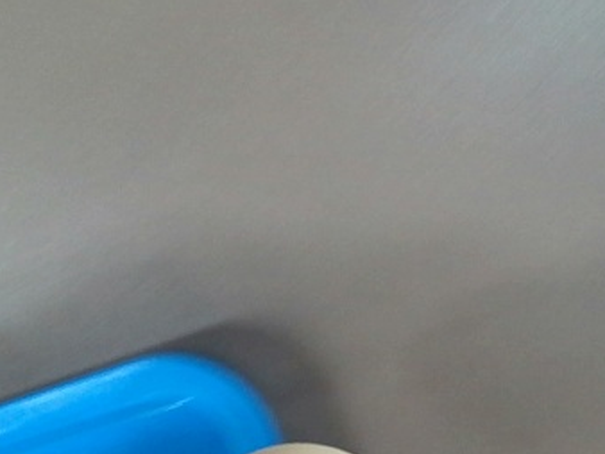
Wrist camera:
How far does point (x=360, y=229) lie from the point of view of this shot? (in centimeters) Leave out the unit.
24.0

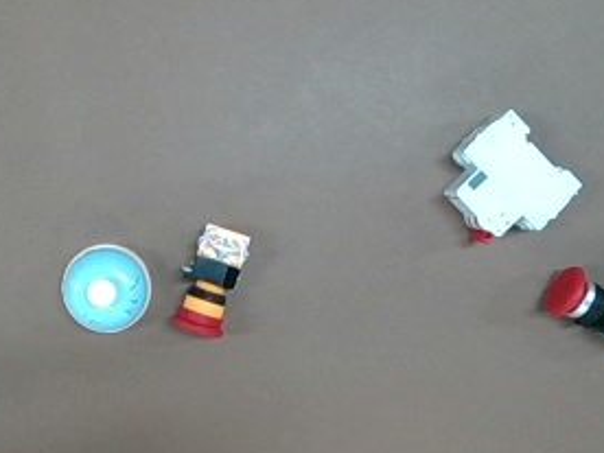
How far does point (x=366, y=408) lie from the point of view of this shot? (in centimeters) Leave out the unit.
62.7

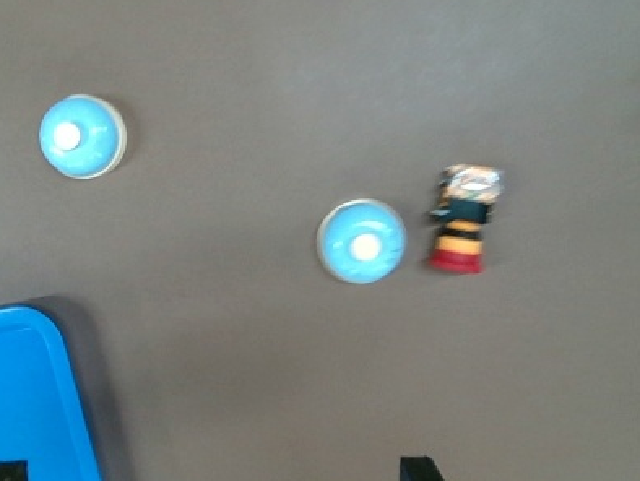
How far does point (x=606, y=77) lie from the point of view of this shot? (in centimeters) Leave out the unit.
47.3

